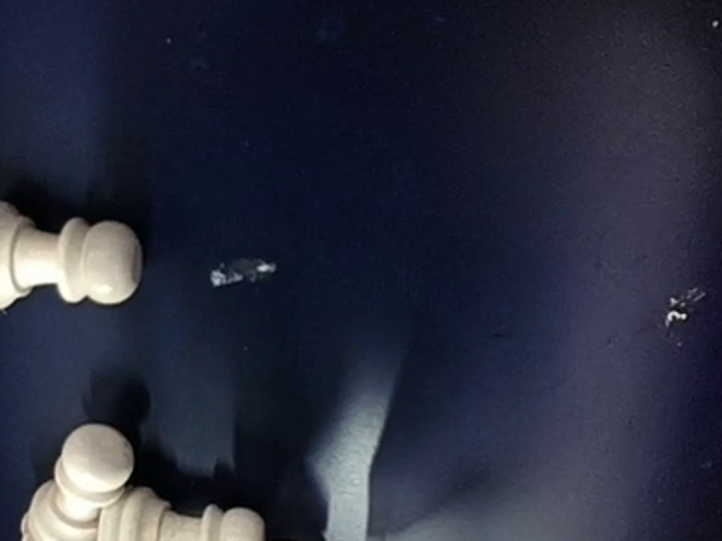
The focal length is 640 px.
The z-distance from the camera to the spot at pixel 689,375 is 3.5 inches.
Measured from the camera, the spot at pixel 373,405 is 3.7 inches away.
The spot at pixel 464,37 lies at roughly 3.0 inches from the camera.
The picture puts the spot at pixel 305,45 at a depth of 3.0 inches.
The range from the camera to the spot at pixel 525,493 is 3.8 inches.
